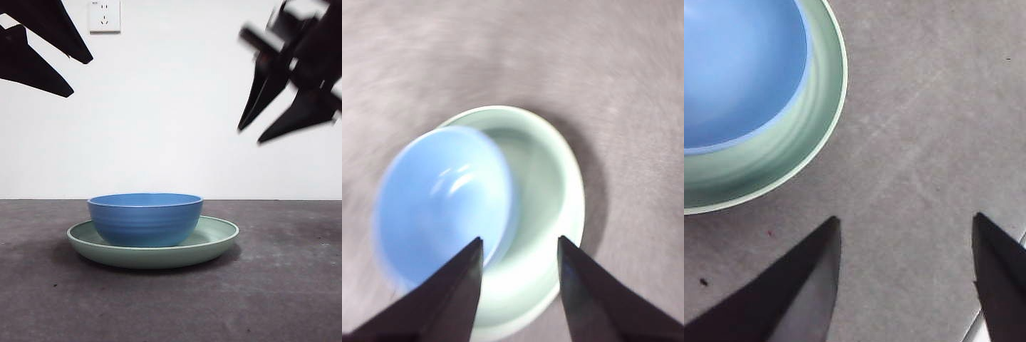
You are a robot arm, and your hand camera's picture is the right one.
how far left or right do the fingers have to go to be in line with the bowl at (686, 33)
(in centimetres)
Probably 13.7 cm left.
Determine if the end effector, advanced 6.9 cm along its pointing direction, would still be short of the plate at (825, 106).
yes
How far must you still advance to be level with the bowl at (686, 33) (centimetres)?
Approx. 17.1 cm.
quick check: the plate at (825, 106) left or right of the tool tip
My answer: left.
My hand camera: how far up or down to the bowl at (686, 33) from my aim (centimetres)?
2.6 cm up relative to the gripper axis.
